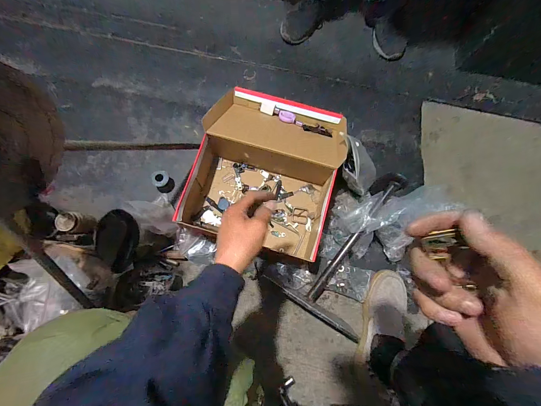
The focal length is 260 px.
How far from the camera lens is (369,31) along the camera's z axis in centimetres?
84.0

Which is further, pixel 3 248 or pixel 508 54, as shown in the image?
pixel 508 54

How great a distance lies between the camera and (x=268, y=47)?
0.81m

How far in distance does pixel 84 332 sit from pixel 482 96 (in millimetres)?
1095

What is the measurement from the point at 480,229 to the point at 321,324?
21.33 inches

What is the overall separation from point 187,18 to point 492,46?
868 mm

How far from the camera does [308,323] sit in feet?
2.12

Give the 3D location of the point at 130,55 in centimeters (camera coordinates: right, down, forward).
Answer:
(-42.8, -45.0, 78.3)

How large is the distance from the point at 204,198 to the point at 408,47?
0.77m

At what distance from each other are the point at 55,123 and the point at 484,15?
1.18 meters

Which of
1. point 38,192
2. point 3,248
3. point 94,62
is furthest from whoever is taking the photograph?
point 94,62

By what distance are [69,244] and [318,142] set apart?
676 millimetres

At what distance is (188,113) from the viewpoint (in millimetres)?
755

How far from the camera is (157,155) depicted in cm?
72.5

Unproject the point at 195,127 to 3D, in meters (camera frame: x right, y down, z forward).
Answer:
(-0.218, -0.216, 0.739)

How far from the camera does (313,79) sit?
0.82 m

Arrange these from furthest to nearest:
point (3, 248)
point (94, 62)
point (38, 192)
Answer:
point (94, 62) > point (38, 192) > point (3, 248)

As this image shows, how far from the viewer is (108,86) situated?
76.6 cm

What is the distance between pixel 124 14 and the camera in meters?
0.81

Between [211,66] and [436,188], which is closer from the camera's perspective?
[436,188]

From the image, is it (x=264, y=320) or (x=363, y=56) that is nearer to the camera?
(x=264, y=320)

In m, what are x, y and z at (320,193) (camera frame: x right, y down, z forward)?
(0.138, -0.024, 0.721)

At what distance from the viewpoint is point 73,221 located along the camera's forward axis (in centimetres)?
59.2
